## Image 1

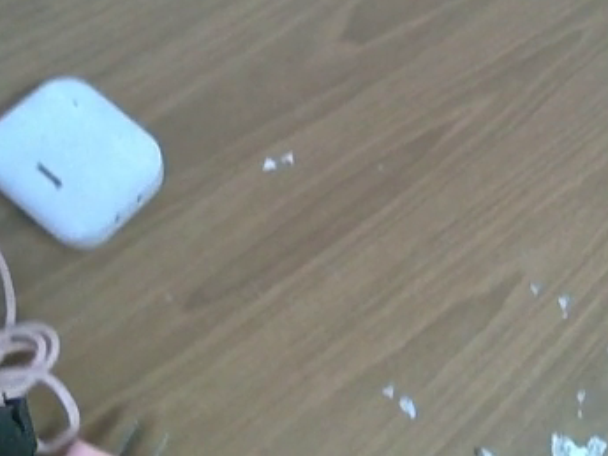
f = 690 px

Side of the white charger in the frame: left.
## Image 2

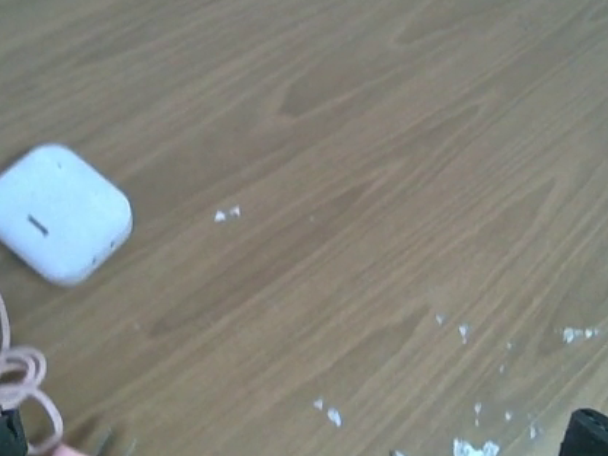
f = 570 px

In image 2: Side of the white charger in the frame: left.
